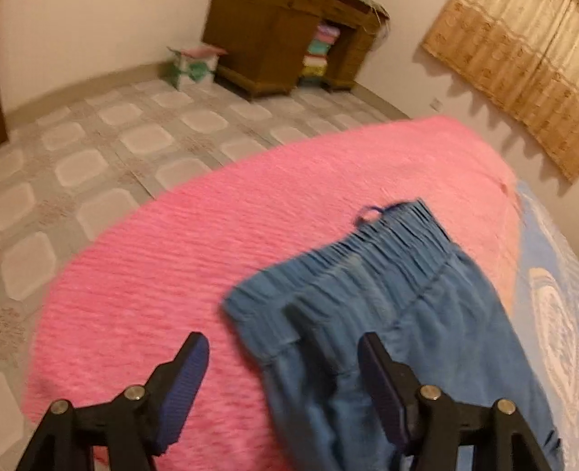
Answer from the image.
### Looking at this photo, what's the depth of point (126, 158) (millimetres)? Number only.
850

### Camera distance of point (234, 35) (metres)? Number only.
1.233

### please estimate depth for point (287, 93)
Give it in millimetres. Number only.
1602

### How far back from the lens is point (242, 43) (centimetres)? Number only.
123.2

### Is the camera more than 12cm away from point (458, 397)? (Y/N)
Y.

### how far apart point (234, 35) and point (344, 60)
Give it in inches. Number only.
34.6

